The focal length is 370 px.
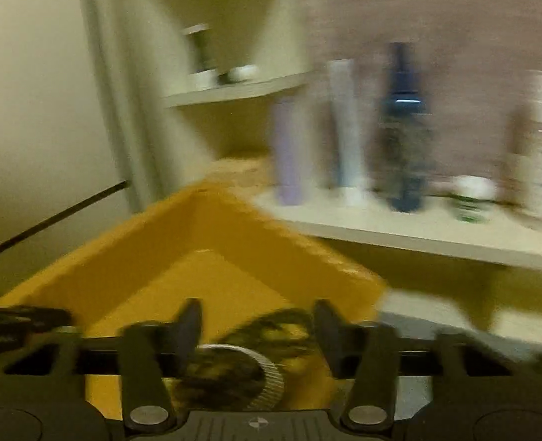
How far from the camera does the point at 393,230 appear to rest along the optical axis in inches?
11.94

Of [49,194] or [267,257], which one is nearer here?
[267,257]

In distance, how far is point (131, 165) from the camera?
529 mm

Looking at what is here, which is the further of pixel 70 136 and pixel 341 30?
pixel 70 136

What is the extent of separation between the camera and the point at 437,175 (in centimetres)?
32.7

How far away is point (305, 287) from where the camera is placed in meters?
0.339

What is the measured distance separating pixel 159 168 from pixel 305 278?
0.332 meters

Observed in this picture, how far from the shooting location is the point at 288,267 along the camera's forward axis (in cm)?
34.2

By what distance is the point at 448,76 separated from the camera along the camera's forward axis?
284 millimetres

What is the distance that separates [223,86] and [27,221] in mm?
313

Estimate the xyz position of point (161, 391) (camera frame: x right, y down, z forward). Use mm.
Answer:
(-20, 32, 62)

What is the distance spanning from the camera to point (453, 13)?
0.254 m

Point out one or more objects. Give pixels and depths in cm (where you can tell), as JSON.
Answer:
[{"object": "dark beads", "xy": [269, 323], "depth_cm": 32.2}, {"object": "tray", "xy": [209, 243], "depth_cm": 37.4}, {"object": "pearl strand", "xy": [269, 370]}]

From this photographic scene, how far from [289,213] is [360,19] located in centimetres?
20.1

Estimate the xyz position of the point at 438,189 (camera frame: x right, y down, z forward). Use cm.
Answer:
(16.2, -2.9, 33.2)

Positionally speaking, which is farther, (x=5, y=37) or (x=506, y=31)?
(x=5, y=37)

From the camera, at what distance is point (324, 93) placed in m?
0.353

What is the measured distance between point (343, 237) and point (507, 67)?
0.701ft
